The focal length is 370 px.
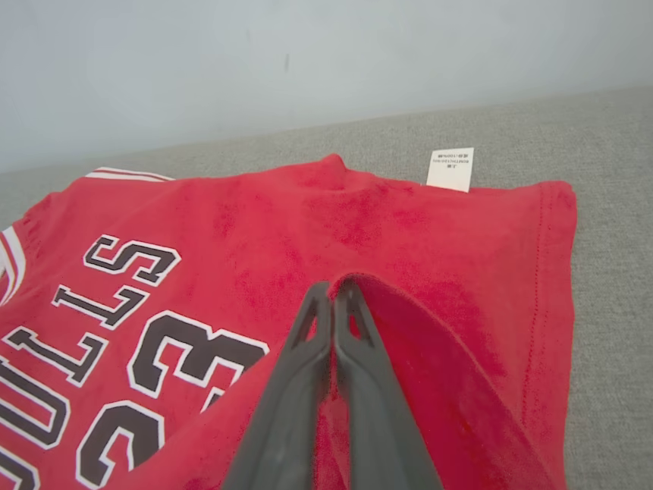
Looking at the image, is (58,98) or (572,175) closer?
(572,175)

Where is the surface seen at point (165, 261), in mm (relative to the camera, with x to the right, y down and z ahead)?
(-94, 10, 223)

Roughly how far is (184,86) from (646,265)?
49.3 centimetres

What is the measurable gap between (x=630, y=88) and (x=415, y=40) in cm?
20.7

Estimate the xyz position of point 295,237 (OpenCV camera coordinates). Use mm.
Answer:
(-16, -4, 197)

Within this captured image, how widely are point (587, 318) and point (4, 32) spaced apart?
0.646 metres

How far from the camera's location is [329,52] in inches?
16.83

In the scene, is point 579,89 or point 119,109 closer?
point 579,89

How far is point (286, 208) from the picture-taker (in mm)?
207

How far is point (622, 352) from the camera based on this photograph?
15.0 cm

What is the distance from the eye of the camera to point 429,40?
401mm

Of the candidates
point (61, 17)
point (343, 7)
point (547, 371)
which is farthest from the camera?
point (61, 17)

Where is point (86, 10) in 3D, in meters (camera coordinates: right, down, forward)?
(-0.259, -0.253, 0.431)

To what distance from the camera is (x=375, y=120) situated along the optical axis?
33.6 cm

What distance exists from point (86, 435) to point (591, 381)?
24.0cm

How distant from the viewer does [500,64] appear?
40.4 cm

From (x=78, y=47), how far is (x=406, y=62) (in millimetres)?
381

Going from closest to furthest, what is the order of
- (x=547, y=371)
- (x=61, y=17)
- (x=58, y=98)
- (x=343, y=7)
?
(x=547, y=371)
(x=343, y=7)
(x=61, y=17)
(x=58, y=98)

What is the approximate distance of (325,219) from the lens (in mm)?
203

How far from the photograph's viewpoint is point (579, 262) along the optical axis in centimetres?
18.3

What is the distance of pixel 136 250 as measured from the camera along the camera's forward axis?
0.764ft

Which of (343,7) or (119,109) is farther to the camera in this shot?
(119,109)

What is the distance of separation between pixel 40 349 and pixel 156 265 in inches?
3.26
